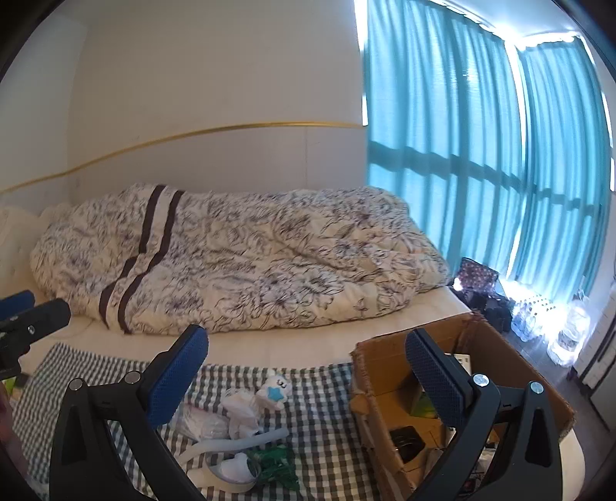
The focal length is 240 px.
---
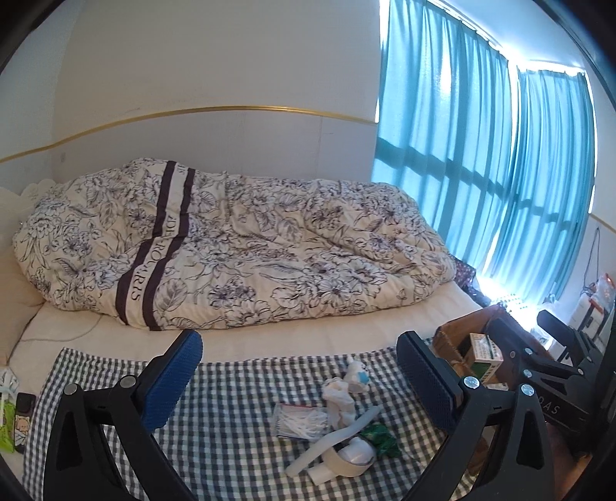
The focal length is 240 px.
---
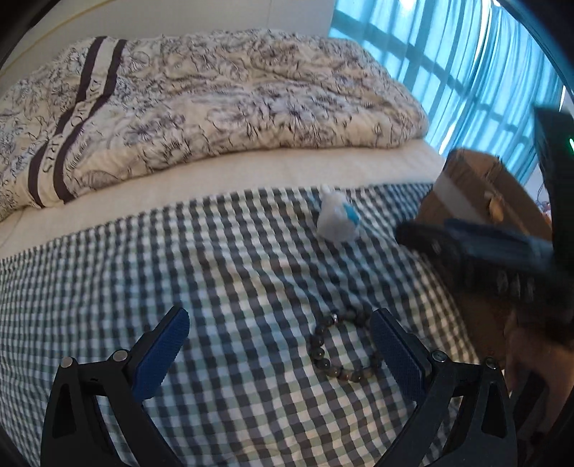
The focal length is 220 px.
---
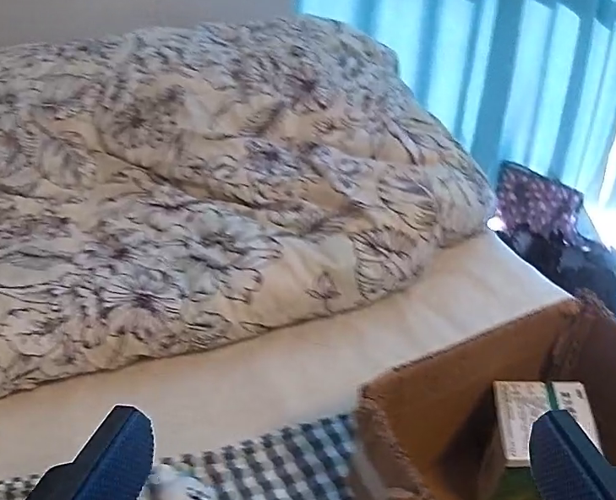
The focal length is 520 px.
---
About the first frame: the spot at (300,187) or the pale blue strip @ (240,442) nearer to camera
the pale blue strip @ (240,442)
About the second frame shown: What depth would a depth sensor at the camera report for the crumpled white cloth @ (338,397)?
about 33.9 centimetres
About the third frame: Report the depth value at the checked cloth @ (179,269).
about 21.9 centimetres
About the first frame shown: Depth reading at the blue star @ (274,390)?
about 34.5 centimetres
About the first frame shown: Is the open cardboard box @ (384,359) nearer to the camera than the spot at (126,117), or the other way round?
the open cardboard box @ (384,359)
